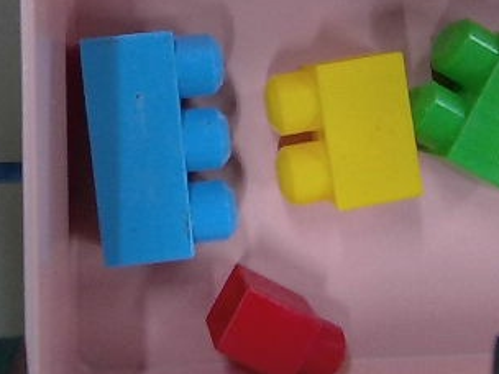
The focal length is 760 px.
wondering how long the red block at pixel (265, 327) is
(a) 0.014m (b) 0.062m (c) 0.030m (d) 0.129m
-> (b) 0.062m
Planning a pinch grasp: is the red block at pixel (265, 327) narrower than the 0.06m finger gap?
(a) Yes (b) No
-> (a) Yes
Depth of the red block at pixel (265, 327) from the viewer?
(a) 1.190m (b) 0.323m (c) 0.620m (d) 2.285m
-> (b) 0.323m
